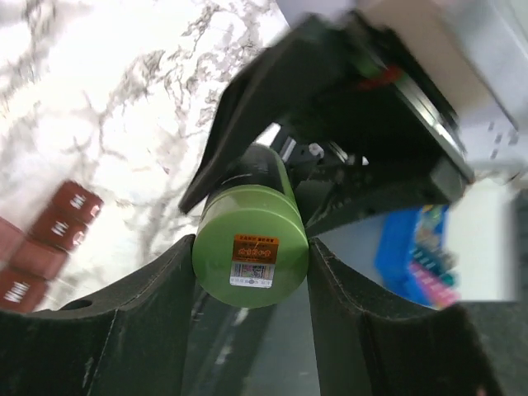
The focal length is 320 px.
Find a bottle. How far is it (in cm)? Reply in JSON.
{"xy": [250, 247], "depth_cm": 13.1}
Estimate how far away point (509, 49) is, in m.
0.069
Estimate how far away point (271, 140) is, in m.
0.544
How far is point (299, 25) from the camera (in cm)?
10.5
